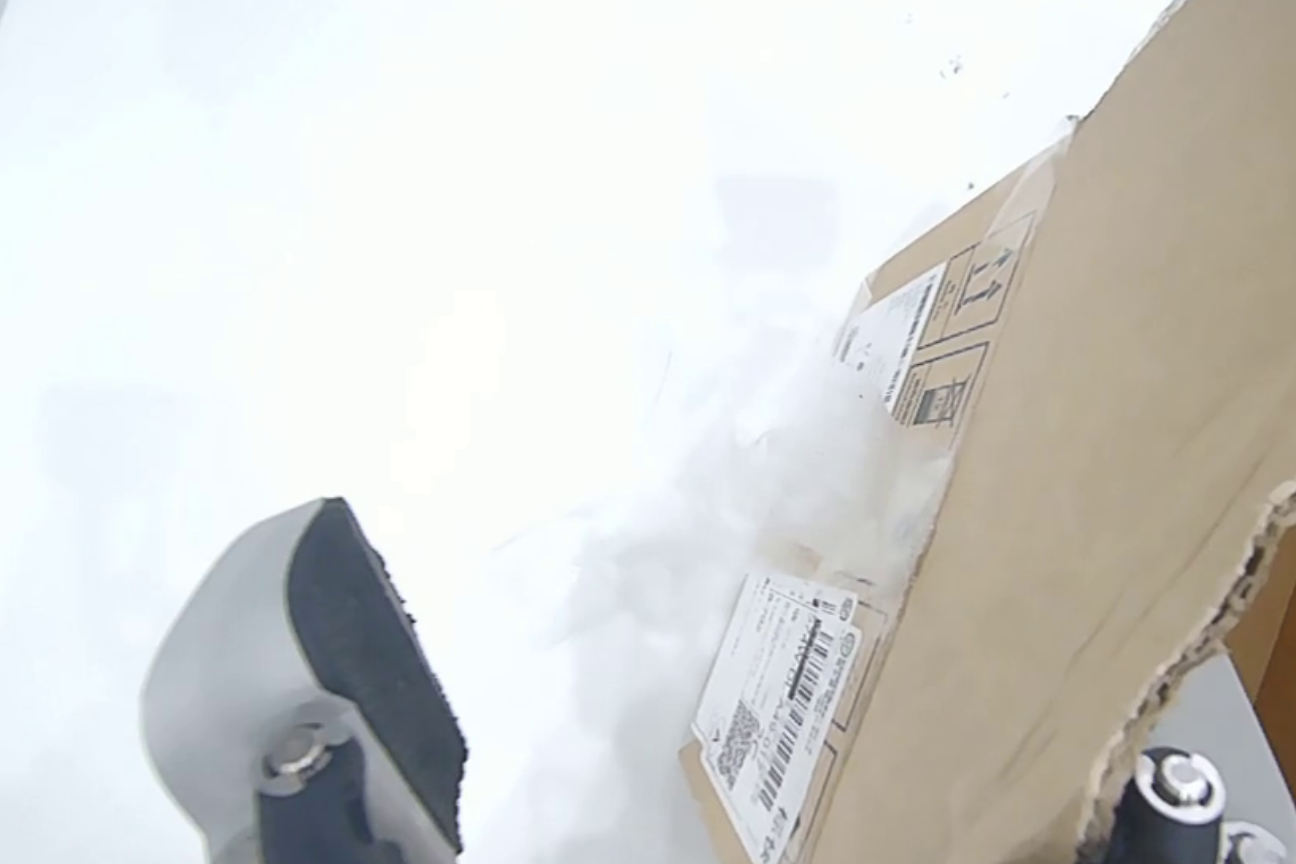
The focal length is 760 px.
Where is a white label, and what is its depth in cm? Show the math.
Pixel: (788, 656)
Endpoints: (729, 815), (812, 583)
Span in pixels = √((812 − 729)² + (815 − 583)²) = 246 px
True span ≈ 8.1 cm
Depth = focal length × true span / span in pixels = 760 × 8.1 / 246 = 25.0 cm
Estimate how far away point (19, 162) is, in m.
0.264
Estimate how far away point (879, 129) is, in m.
0.343
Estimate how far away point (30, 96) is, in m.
0.263
